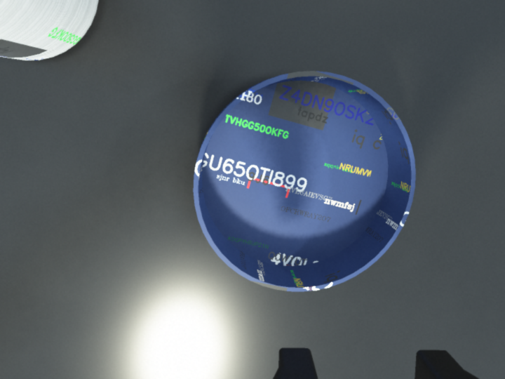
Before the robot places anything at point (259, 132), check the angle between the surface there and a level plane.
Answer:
0°.
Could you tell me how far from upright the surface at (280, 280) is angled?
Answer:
1°.
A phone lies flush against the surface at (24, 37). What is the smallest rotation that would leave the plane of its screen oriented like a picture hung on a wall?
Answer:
0°.
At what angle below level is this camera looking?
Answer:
74°.
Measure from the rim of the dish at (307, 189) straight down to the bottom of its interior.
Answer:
0.018 m.
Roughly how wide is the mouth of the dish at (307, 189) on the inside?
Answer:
0.080 m.
